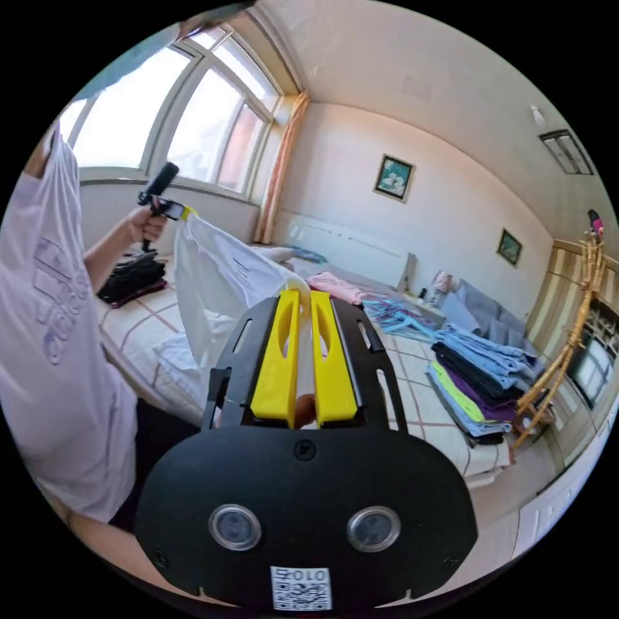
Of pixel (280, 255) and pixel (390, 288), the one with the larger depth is pixel (390, 288).
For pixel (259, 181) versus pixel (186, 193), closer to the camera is pixel (186, 193).
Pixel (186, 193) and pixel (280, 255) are 1.08 m apart.
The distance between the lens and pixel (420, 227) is 2.12 m.
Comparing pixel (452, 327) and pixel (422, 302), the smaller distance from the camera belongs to pixel (452, 327).
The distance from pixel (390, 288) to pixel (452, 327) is 1.65 m.
